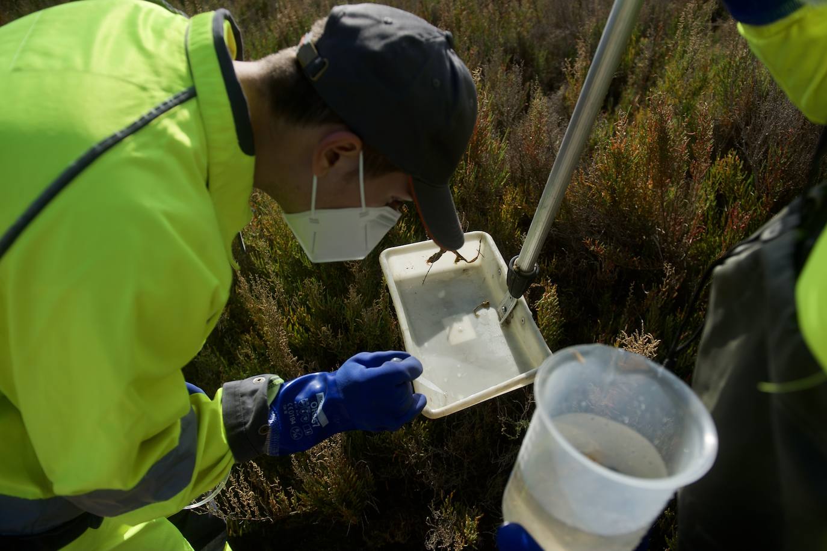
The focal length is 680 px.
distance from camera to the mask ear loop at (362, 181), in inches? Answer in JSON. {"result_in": 32.9}
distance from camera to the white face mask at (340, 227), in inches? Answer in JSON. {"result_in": 35.6}
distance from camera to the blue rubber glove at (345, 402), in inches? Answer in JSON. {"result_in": 38.0}
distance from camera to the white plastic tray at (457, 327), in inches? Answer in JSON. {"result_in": 51.6}
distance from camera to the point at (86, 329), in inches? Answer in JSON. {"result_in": 24.7}
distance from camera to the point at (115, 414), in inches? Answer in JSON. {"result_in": 25.4}
